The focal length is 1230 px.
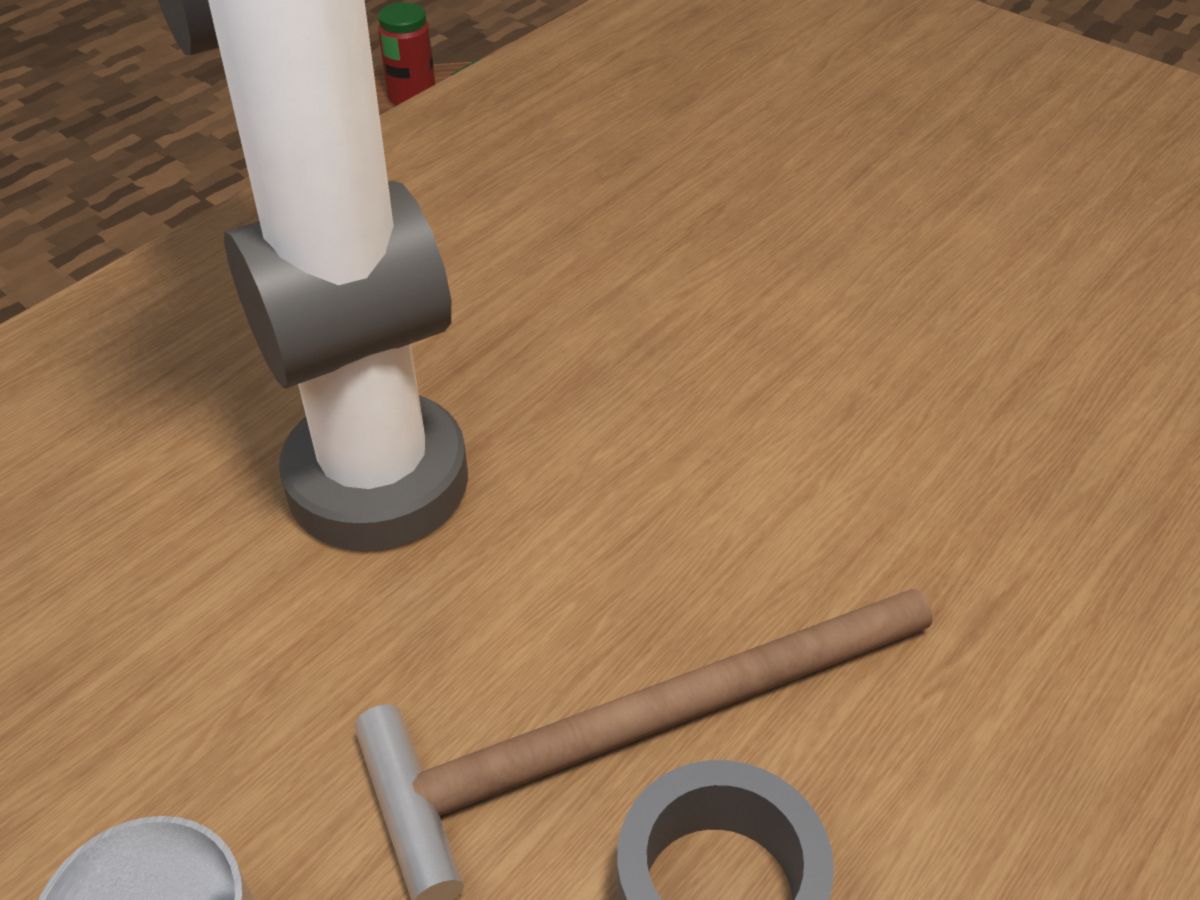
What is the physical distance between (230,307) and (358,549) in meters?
0.28

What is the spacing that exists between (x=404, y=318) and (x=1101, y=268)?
1.969 ft

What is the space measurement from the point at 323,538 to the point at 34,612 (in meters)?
0.18

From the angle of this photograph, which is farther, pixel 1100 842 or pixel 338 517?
pixel 338 517

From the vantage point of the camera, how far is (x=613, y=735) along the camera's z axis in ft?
2.20

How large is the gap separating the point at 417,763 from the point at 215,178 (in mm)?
2338

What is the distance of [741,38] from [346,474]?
2.348 ft

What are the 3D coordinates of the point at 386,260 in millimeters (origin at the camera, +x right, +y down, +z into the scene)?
(-116, -103, 668)

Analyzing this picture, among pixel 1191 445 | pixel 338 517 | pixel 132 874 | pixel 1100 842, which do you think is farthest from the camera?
pixel 1191 445

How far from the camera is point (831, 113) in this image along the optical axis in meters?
1.15

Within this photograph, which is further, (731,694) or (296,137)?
(731,694)

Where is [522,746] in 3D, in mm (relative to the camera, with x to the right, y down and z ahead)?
(-42, 160, 660)

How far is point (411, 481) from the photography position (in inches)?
30.77

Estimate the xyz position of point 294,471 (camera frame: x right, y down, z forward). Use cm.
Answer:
(-19.6, 1.4, 78.8)

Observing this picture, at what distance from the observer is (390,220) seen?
66.6cm

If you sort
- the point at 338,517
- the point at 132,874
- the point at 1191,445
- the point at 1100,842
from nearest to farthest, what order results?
the point at 132,874, the point at 1100,842, the point at 338,517, the point at 1191,445

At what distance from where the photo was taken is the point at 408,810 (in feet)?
2.08

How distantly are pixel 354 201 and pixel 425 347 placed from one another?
0.992ft

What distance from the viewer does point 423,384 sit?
89.5cm

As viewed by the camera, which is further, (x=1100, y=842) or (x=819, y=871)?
(x=1100, y=842)

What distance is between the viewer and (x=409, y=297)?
2.225 feet

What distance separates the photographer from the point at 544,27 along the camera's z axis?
1268 mm

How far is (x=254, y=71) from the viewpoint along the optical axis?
56.3 cm
